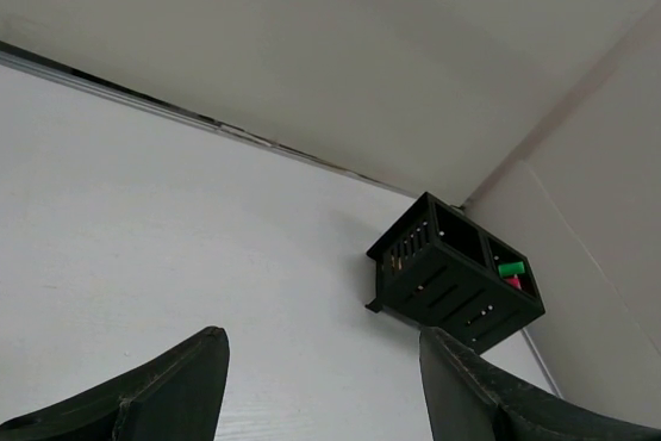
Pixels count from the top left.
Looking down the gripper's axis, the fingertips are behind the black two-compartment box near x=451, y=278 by 27 centimetres.
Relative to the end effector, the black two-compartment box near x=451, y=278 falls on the right.
